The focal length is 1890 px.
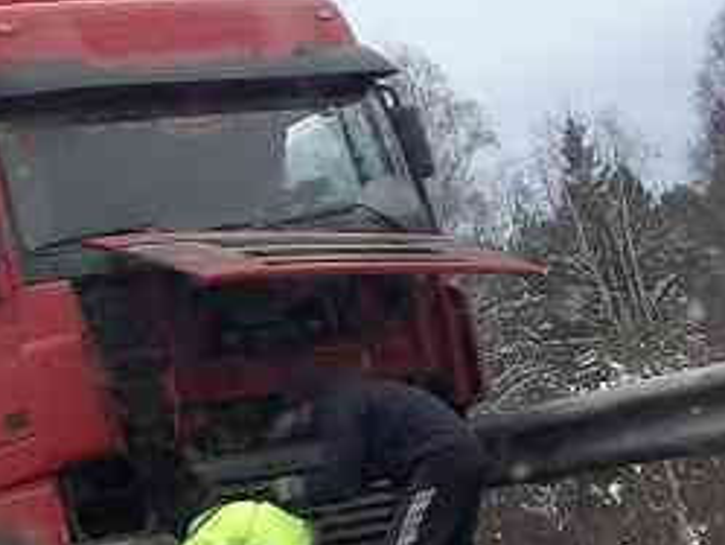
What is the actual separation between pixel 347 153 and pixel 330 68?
1.26 ft

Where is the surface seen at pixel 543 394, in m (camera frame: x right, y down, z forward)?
(3.30, 2.25, 34.72)

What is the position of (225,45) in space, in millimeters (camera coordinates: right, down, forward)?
(-605, -998, 8368)

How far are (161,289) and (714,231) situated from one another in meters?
38.3

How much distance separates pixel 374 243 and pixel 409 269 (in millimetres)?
324

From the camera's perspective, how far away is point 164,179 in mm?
7857

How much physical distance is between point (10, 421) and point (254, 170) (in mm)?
1544

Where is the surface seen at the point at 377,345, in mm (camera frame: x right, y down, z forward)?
(64, 326, 8450)

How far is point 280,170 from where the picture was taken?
26.9 ft

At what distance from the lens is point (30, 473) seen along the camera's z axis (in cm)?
746

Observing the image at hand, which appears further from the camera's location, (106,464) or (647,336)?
(647,336)

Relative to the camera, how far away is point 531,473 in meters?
9.16

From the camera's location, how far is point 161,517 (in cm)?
775

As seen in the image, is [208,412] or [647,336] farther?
[647,336]

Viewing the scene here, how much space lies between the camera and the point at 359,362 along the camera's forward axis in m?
8.35

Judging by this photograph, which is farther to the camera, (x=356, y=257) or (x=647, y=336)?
(x=647, y=336)

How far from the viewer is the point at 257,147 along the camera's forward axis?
8.18 m

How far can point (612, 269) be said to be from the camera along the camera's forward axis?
128 feet

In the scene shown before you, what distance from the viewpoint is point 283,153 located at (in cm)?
826

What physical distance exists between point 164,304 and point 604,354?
30203 millimetres

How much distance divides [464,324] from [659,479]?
6.39m
